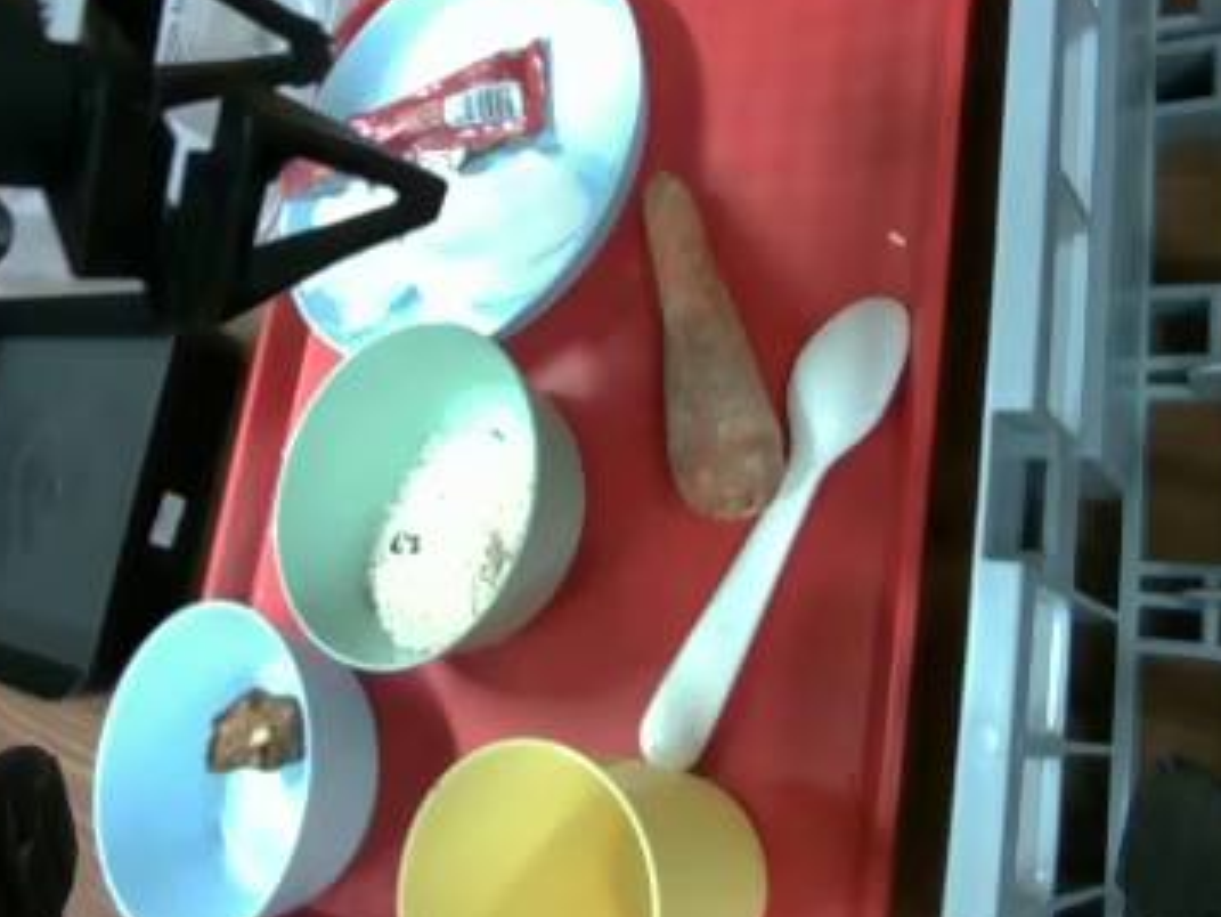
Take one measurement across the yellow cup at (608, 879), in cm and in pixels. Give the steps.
True size ≈ 10.0 cm
Opposite edges: (401, 879), (767, 879)
Apparent size = 767 − 401 = 366 px
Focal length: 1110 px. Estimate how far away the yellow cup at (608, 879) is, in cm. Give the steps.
Distance from the camera = focal length × true size / apparent size = 1110 × 10.0 / 366 = 30.3 cm
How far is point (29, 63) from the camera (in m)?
0.268
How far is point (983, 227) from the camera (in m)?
0.332
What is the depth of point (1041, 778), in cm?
21.4
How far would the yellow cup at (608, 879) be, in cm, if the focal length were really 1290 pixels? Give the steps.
Distance from the camera = focal length × true size / apparent size = 1290 × 10.0 / 366 = 35.2 cm
